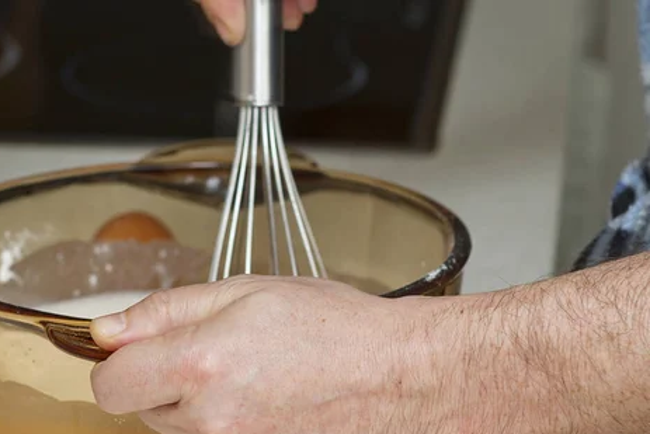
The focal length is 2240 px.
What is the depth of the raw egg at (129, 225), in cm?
111.5
